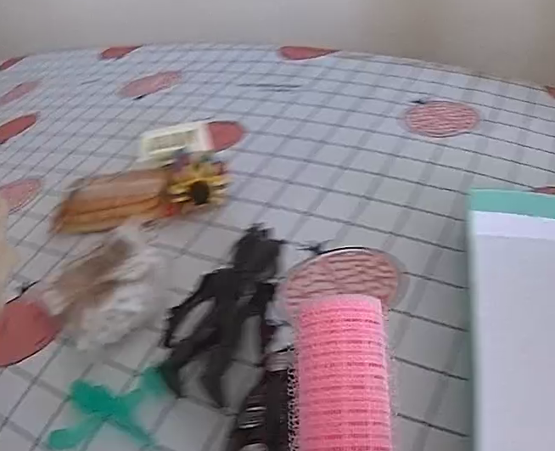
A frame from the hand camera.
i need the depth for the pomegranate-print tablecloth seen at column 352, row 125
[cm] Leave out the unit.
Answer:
42.4
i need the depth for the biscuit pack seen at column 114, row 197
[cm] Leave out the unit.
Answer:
34.7
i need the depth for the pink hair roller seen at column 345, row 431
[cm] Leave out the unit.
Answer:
10.5
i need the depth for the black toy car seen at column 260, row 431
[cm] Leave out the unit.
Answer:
18.7
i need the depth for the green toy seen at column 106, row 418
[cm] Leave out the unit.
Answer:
23.6
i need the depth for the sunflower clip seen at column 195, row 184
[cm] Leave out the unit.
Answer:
33.6
